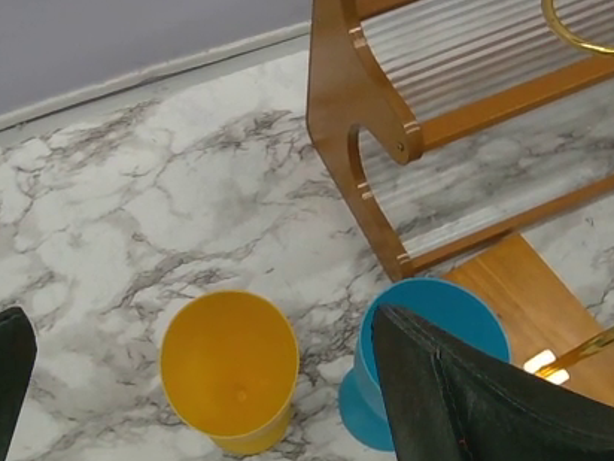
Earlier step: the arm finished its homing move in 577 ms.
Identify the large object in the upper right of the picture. It is a wooden rack with ridged, see-through shelves.
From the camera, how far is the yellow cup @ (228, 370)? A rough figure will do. 39 cm
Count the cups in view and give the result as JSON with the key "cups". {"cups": 2}
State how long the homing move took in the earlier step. 577 ms
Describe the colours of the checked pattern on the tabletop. The tabletop isn't checked; it has a white marble look with grey veining.
